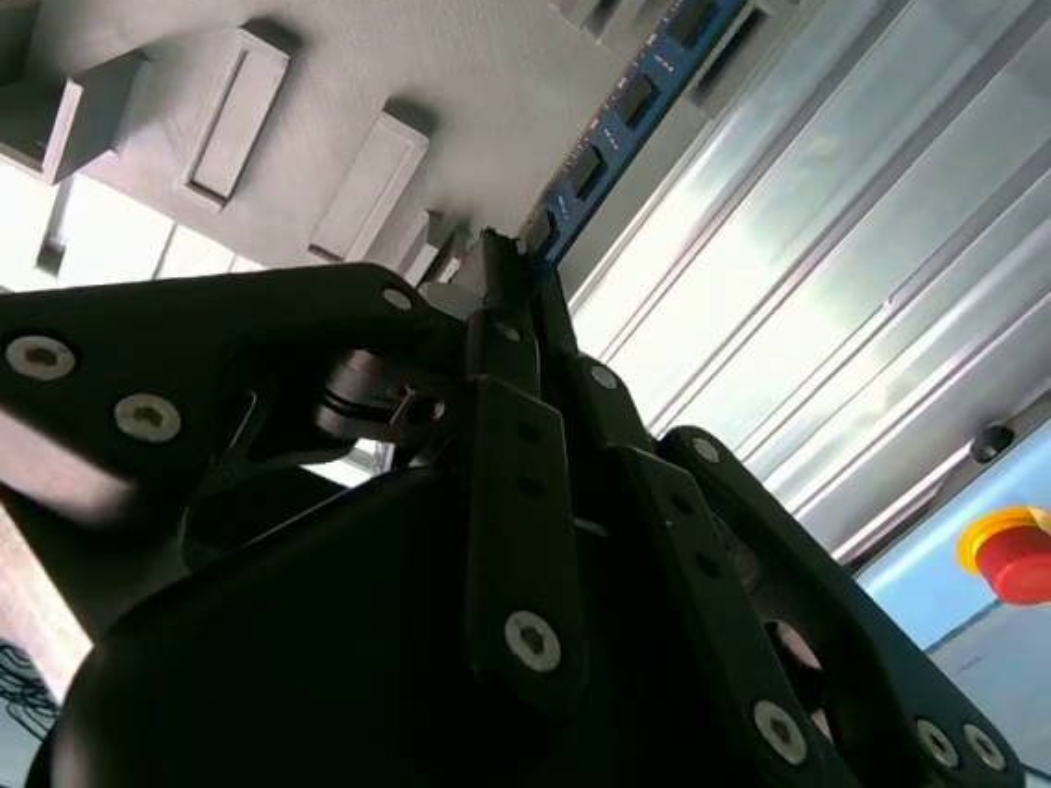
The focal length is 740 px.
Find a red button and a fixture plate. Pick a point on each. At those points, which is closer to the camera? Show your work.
Red button: pixel (1014, 552), depth ≈ 26.7 cm
Fixture plate: pixel (330, 30), depth ≈ 21.9 cm
Depths: 21.9 < 26.7
Answer: fixture plate
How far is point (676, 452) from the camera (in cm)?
12.3
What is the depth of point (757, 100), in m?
0.232
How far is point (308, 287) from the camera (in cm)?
10.8
